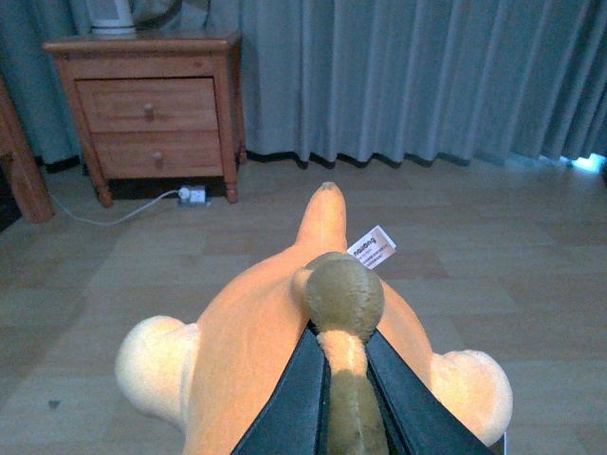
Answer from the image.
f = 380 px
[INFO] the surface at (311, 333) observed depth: 3.6 in.
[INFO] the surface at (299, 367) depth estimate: 3.1 in.
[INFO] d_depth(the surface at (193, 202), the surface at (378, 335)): 46.7 in.
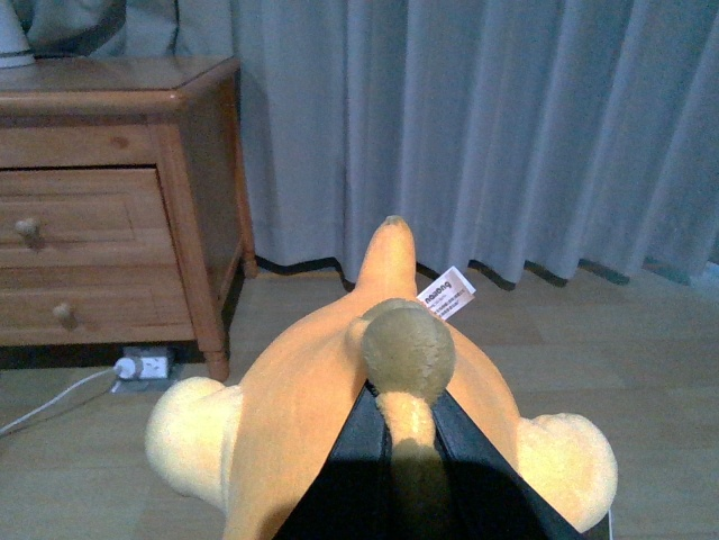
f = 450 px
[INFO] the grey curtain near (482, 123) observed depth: 33.5 in.
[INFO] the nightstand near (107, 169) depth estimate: 23.4 in.
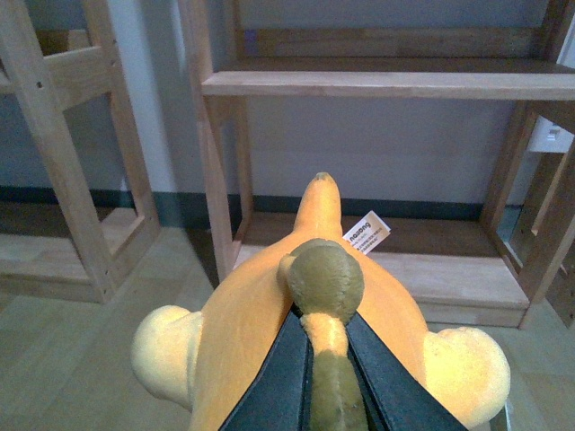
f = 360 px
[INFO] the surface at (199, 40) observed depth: 20.7 in.
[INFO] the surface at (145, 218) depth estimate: 38.1 in.
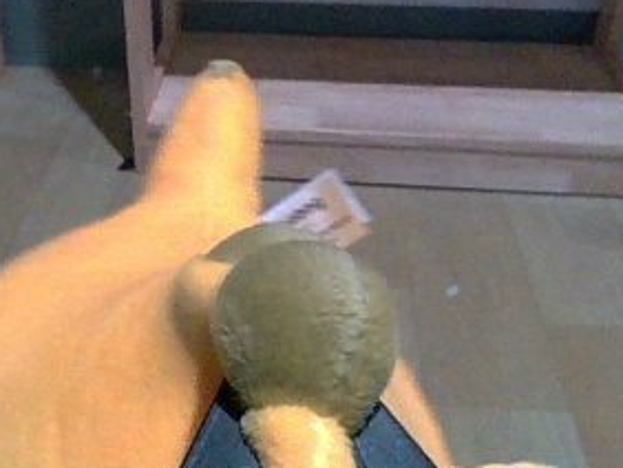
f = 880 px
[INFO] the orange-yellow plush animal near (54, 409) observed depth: 4.8 in.
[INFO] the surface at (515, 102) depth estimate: 46.8 in.
